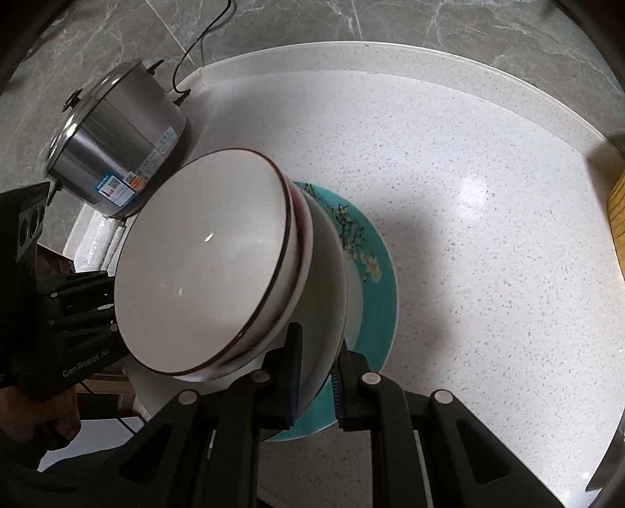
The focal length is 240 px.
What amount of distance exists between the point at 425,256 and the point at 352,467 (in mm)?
213

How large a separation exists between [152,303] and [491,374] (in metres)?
0.28

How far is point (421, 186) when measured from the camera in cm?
22.9

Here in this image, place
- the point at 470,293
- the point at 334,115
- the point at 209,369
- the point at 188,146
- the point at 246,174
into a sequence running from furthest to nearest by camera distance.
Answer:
1. the point at 188,146
2. the point at 334,115
3. the point at 470,293
4. the point at 246,174
5. the point at 209,369

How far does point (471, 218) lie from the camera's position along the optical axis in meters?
0.21

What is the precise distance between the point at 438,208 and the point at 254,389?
0.766 feet

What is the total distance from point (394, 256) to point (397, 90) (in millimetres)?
290

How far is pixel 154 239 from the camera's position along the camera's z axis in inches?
5.18

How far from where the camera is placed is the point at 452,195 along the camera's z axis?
0.713ft

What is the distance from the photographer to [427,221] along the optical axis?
0.713 feet

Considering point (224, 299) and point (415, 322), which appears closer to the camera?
point (224, 299)

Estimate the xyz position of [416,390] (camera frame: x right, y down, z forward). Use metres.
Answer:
(0.089, 0.103, 0.178)

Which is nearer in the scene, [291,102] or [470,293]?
[470,293]

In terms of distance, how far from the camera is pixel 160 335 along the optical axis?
0.11 metres

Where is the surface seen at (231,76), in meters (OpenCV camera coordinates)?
(-0.210, -0.498, 0.432)

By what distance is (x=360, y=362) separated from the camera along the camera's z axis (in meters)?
0.09

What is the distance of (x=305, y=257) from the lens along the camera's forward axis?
3.87 inches
